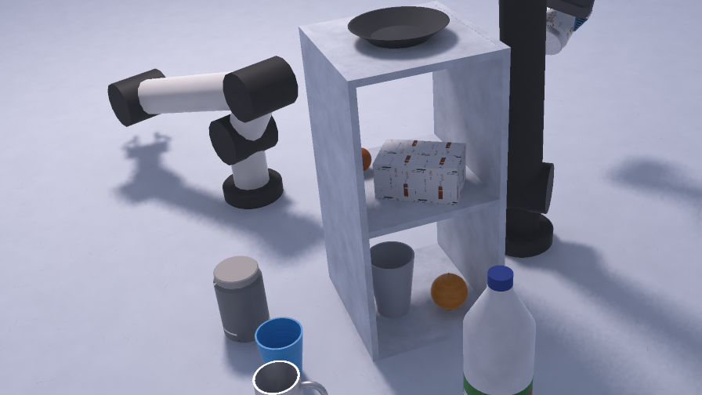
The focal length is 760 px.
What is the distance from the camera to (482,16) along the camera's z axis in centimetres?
261.2

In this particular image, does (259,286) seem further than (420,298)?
No

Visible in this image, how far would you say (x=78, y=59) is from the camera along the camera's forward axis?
2587mm

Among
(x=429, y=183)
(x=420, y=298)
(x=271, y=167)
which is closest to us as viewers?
(x=429, y=183)

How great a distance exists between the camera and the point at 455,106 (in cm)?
122.2

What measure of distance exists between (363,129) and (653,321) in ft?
3.015

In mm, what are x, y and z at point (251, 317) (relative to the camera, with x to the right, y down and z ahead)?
(-166, 199, 1255)

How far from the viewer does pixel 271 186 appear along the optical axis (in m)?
1.663

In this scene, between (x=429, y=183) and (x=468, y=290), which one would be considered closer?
(x=429, y=183)

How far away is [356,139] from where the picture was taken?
101.3cm

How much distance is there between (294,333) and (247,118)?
471mm

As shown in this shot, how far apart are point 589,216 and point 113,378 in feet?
3.109

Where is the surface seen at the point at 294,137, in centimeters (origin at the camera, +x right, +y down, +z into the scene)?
(-14.3, -15.3, 193.6)

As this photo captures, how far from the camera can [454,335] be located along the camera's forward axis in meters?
1.250

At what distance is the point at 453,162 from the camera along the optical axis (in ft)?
3.682

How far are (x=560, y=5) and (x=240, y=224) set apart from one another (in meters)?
0.789

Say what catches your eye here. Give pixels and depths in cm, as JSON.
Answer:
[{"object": "jar", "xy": [240, 297], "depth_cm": 122.8}, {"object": "cup", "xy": [280, 338], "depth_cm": 121.3}, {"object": "box", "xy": [420, 171], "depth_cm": 112.3}, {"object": "bottle", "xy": [498, 340], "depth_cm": 89.1}]

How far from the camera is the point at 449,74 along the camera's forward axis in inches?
47.88
